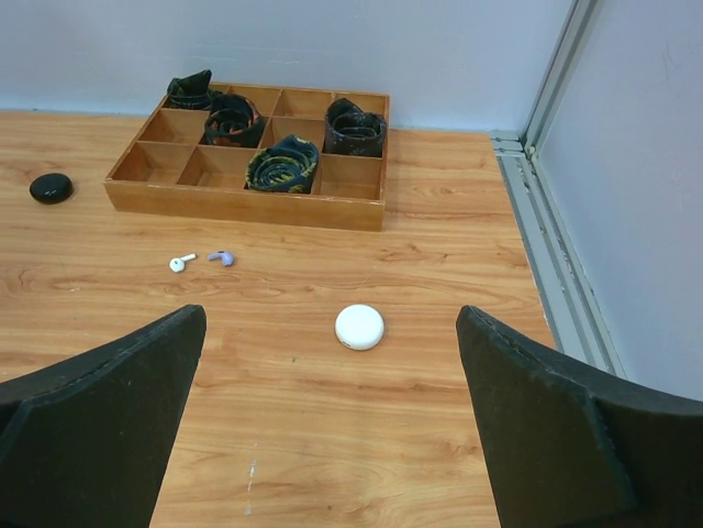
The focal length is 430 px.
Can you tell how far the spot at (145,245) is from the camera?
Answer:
51.6 centimeters
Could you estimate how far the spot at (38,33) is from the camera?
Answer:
63.7 centimeters
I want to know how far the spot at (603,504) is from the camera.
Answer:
6.9 centimeters
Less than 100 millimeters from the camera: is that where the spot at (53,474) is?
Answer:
yes
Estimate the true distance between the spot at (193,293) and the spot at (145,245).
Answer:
10.2 centimeters
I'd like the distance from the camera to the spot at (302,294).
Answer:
47.7 centimeters
